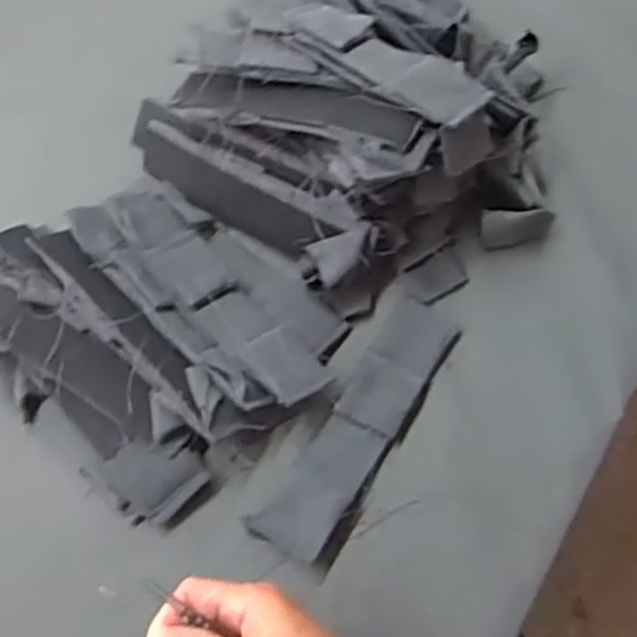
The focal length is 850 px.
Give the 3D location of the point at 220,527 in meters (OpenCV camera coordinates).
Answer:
(-0.064, 0.136, 0.551)

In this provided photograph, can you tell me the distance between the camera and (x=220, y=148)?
2.045 feet

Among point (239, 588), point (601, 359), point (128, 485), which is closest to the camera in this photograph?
point (239, 588)

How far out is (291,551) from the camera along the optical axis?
529 millimetres

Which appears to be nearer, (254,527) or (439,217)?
(254,527)

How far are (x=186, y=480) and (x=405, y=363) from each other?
0.557ft

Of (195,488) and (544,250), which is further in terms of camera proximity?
(544,250)

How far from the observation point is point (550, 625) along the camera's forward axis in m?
1.363

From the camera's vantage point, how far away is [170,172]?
2.165 feet

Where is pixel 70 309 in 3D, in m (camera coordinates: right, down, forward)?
(-0.168, -0.006, 0.568)

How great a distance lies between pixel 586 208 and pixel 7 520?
0.483 m

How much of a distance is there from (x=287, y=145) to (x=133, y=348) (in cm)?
18.3

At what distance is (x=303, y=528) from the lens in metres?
0.532

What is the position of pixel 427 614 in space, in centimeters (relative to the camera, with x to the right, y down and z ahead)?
(6.8, 18.7, 53.9)

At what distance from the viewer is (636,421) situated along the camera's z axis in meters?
1.485

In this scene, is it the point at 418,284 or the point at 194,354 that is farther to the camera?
the point at 418,284

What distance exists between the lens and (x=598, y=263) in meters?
0.639

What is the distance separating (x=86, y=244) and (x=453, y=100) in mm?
265

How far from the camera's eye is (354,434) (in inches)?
22.56

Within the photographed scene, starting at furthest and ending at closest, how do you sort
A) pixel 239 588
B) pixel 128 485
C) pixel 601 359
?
pixel 601 359
pixel 128 485
pixel 239 588

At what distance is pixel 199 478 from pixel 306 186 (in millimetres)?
216

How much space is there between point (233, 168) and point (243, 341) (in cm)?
13.8

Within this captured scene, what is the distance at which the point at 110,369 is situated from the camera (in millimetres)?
567
